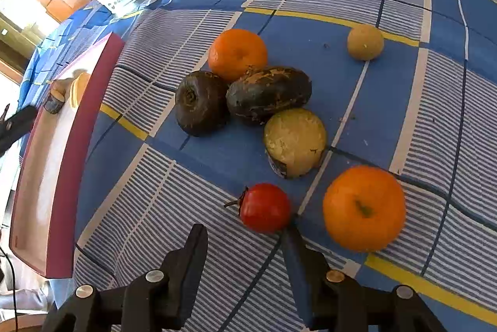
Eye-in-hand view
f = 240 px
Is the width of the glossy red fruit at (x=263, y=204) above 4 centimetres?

Nope

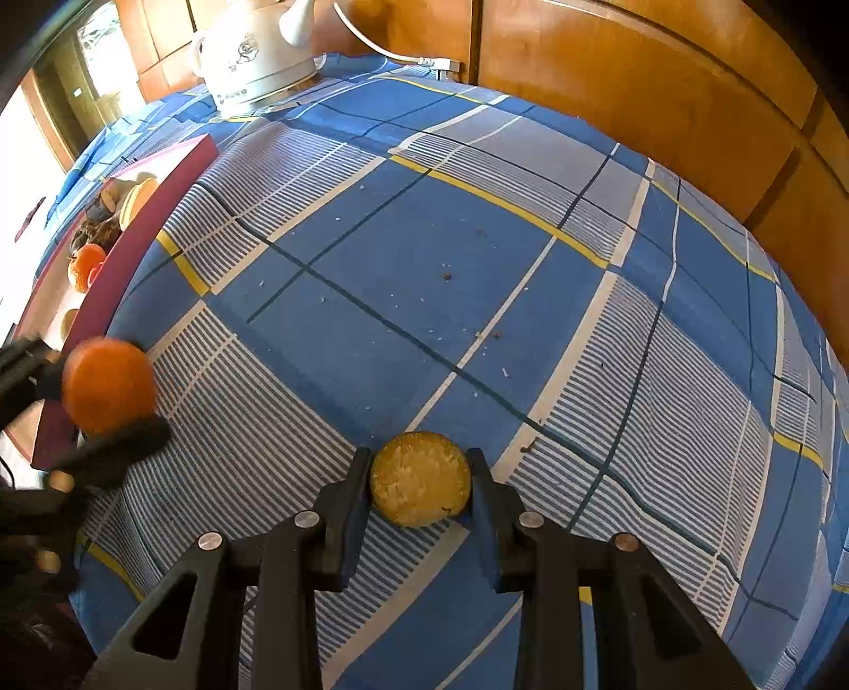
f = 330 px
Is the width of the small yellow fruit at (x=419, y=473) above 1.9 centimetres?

Yep

